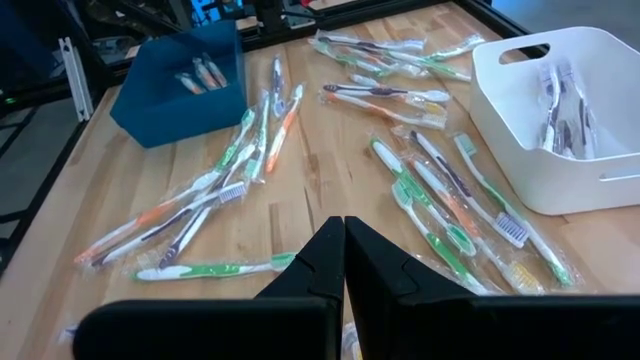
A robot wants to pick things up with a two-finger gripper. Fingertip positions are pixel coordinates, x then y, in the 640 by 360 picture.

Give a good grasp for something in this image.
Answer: [[357, 113], [396, 85]]

